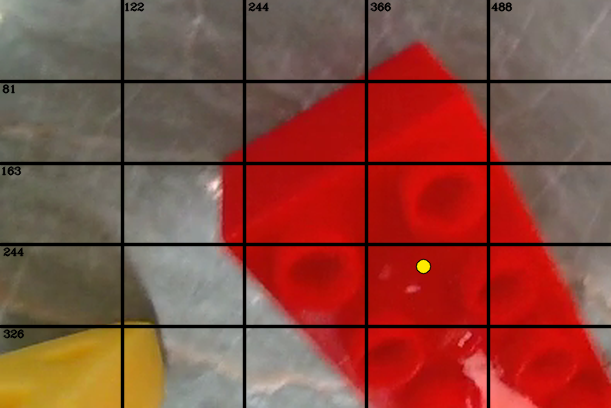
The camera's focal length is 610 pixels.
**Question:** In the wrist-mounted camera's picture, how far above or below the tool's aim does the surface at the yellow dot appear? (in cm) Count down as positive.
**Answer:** -2.5

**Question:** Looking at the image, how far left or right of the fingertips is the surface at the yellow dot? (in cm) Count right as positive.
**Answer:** 0.4

